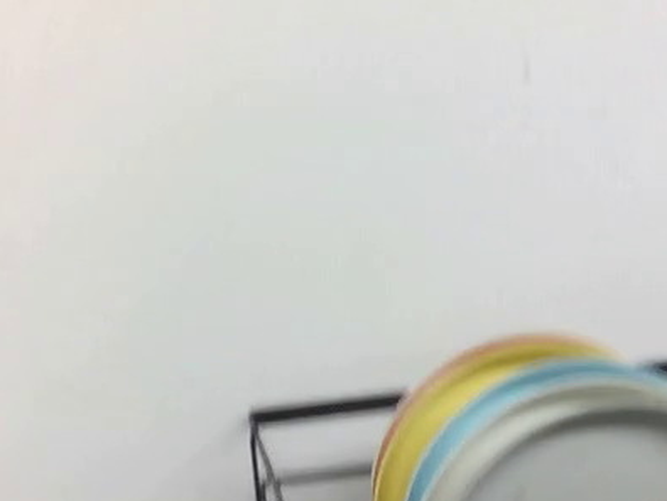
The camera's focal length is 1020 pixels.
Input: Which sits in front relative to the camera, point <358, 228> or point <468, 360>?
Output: Point <468, 360>
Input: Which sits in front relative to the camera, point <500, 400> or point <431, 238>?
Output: Point <500, 400>
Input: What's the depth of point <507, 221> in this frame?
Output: 28.4 inches
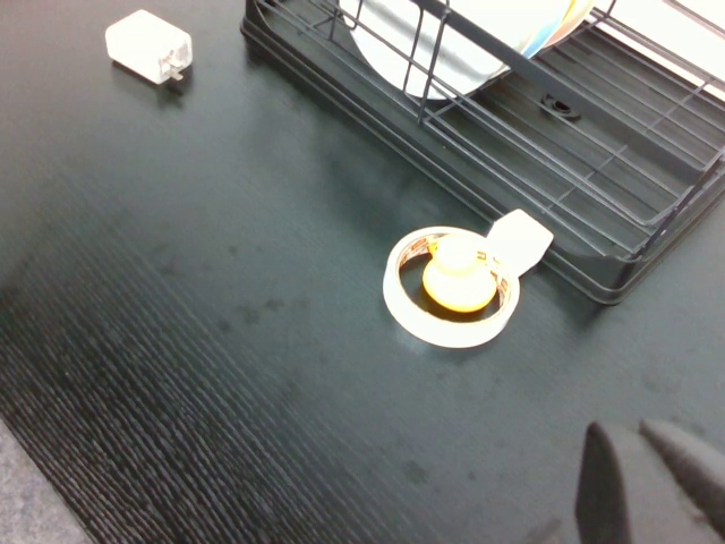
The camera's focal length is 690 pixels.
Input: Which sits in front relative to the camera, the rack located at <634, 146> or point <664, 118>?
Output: The rack located at <634, 146>
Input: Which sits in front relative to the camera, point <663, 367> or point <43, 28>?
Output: Point <663, 367>
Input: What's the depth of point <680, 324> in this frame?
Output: 20.1 inches
